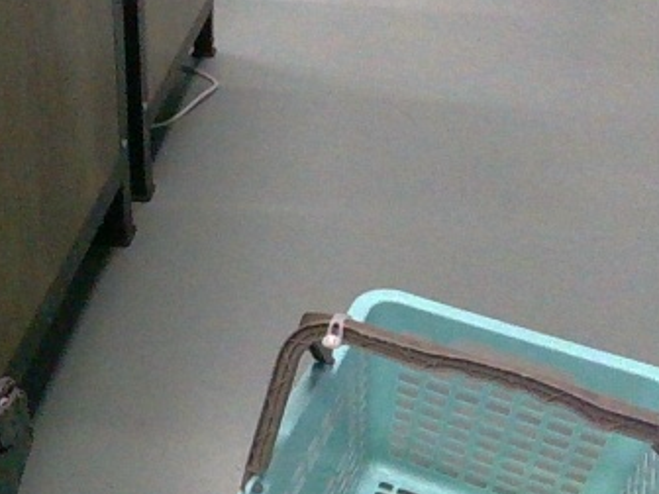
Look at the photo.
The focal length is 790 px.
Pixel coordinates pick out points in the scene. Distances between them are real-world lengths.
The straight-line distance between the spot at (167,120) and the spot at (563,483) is 113.4 cm.
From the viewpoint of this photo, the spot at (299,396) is 55.1 cm away.
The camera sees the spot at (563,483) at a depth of 70.7 cm.
